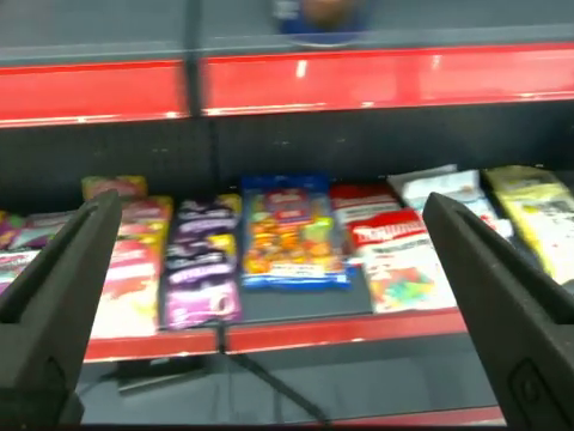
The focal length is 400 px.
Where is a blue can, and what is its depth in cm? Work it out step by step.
Position in the image: (322, 23)
Edges: (279, 23), (366, 23)
Span in the image = 366 − 279 = 87 px
Actual span ≈ 6.3 cm
Depth = focal length × actual span / span in the image = 400 × 6.3 / 87 = 29.0 cm
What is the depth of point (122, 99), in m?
0.282
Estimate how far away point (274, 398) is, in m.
0.898
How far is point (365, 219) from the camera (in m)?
0.673
